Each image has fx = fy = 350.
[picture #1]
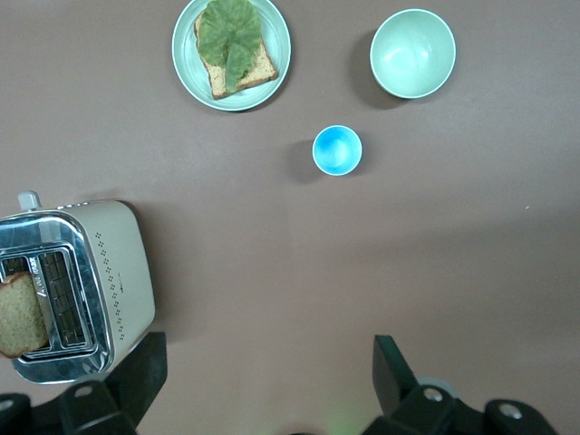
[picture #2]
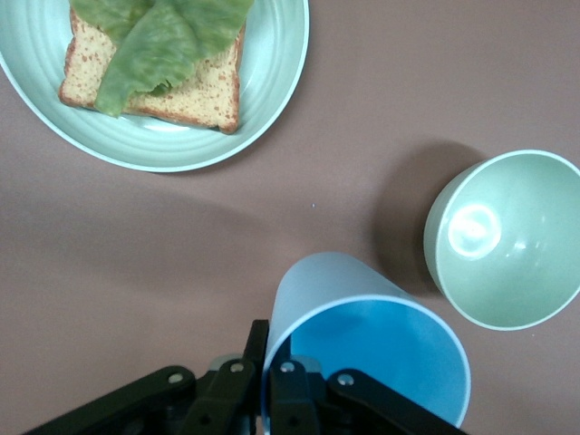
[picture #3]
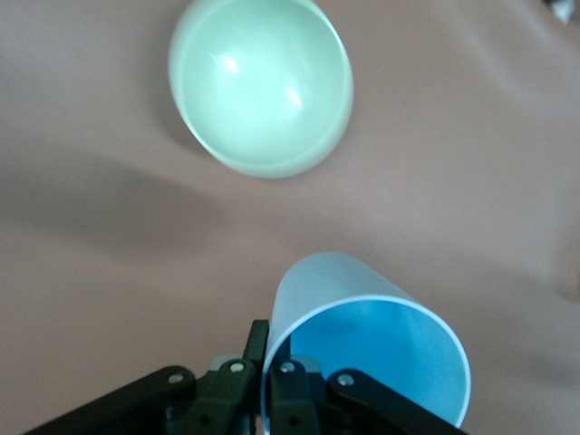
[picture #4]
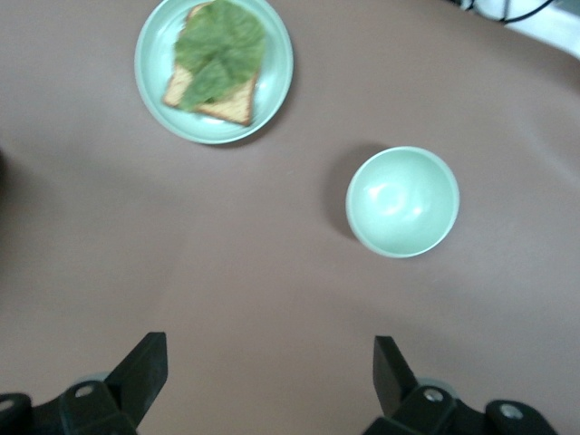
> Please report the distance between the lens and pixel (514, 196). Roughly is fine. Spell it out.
Four hundred eighty millimetres
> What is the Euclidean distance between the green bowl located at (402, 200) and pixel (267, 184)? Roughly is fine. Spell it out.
One hundred eighty-four millimetres
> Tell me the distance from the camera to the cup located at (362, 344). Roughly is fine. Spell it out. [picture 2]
One hundred ninety-six millimetres
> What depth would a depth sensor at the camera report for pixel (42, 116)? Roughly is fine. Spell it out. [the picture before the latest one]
Two hundred seventy-seven millimetres
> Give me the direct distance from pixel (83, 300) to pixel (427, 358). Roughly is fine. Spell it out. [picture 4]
Five hundred six millimetres
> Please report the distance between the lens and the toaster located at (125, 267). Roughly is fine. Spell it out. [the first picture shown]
Five hundred sixty-two millimetres
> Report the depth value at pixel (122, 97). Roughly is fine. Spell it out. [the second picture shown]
Two hundred eighteen millimetres
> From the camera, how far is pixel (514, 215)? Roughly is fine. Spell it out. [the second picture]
Two hundred ninety-three millimetres
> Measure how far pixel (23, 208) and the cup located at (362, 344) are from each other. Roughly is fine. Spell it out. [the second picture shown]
Two hundred fifty-three millimetres
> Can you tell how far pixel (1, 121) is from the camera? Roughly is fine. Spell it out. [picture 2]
Two hundred forty-one millimetres
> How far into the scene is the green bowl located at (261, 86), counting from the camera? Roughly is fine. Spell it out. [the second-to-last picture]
Three hundred five millimetres
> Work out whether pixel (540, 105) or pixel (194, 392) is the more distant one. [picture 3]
Pixel (540, 105)
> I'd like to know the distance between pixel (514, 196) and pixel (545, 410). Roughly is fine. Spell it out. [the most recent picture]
Three hundred nineteen millimetres
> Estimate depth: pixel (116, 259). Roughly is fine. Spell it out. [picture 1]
Five hundred forty millimetres
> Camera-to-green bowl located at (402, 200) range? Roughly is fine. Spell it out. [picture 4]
Four hundred seventy-two millimetres
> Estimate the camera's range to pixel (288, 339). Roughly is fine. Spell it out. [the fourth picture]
Five hundred six millimetres
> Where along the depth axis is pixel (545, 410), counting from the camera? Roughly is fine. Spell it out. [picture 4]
Five hundred ten millimetres
